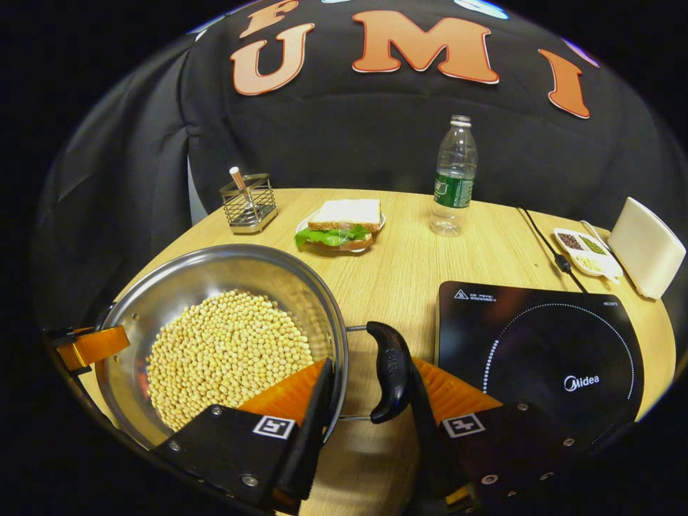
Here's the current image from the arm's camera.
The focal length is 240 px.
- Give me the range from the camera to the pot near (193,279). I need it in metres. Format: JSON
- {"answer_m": 0.219}
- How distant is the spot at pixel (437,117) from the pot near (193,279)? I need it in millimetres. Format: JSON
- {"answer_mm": 562}
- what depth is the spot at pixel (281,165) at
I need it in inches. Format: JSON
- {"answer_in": 23.8}
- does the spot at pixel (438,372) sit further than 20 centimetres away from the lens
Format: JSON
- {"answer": false}
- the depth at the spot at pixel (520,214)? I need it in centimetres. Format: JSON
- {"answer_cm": 39.1}
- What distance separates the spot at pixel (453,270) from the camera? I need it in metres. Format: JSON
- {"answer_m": 0.274}
